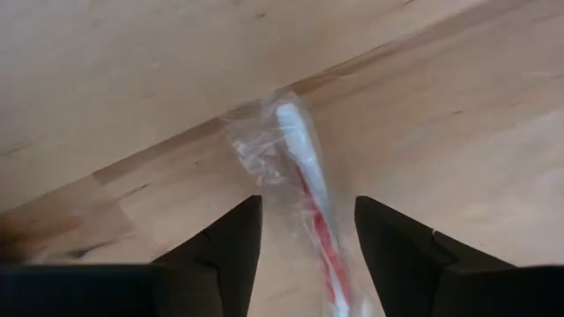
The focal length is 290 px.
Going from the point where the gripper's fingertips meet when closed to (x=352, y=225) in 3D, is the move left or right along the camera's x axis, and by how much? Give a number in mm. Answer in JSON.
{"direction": "right", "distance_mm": 19}

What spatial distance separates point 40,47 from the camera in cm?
8.7

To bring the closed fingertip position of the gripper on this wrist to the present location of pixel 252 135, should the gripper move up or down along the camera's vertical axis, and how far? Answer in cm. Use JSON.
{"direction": "up", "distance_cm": 2.8}

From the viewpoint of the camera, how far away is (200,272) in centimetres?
5.3

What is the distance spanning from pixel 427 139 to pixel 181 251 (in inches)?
3.61

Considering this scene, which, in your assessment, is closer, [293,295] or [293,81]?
[293,81]

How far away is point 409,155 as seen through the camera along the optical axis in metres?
0.11

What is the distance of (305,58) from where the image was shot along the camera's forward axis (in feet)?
0.30

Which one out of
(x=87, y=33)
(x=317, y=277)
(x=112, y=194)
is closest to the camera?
(x=87, y=33)

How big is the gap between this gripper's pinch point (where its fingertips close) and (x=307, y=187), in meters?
0.009

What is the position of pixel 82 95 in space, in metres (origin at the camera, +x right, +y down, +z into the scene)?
(-0.067, -0.022, 0.093)

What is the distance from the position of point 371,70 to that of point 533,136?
0.231ft

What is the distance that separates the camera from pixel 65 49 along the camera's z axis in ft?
0.29

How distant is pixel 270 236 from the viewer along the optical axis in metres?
0.12

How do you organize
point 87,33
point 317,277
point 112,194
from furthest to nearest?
point 317,277 → point 112,194 → point 87,33

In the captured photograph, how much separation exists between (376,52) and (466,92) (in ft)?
0.12

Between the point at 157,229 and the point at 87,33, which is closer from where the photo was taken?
the point at 87,33

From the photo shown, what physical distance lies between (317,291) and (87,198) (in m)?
0.11

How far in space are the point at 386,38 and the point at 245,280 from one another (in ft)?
0.28

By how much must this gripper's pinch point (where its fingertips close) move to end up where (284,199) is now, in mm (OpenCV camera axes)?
(-10, -4, 3)

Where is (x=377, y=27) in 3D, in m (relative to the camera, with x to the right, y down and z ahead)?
(0.029, -0.042, 0.089)

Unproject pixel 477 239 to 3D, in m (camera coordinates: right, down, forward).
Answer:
(0.086, 0.035, 0.127)

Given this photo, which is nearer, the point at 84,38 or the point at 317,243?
the point at 84,38

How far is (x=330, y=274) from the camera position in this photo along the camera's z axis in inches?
5.15

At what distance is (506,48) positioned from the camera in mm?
94

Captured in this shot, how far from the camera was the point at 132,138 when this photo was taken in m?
0.10

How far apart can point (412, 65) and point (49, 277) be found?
0.10 meters
